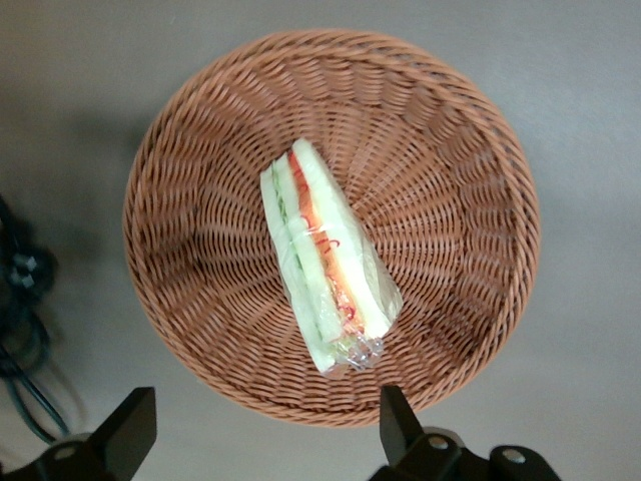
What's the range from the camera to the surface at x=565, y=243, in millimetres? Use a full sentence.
In this image, the depth of the surface at x=565, y=243 is roughly 313 millimetres.
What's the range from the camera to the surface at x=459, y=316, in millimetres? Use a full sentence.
In this image, the depth of the surface at x=459, y=316 is roughly 307 millimetres.
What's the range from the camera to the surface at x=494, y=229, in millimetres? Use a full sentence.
In this image, the depth of the surface at x=494, y=229 is roughly 276 millimetres.
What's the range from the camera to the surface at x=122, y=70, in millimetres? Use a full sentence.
In this image, the depth of the surface at x=122, y=70 is roughly 298 millimetres.
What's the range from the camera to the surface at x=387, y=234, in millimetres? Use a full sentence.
In this image, the depth of the surface at x=387, y=234 is roughly 304 millimetres.
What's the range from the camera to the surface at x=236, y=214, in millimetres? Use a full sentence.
In this image, the depth of the surface at x=236, y=214 is roughly 310 millimetres.
